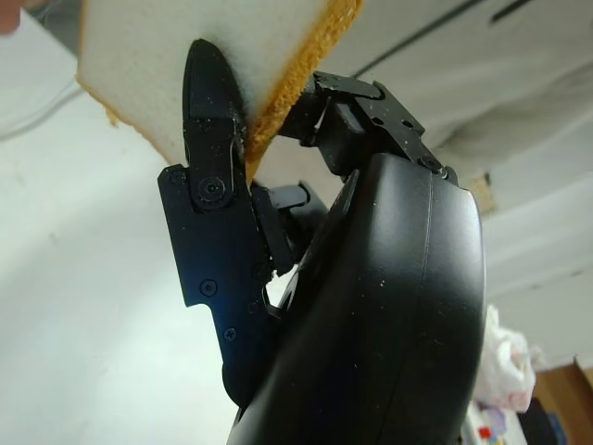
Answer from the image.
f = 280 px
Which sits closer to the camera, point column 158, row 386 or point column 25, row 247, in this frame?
Point column 25, row 247
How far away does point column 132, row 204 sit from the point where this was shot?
39.0cm
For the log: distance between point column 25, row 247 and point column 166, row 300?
16.2cm
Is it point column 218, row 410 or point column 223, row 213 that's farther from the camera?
Point column 218, row 410
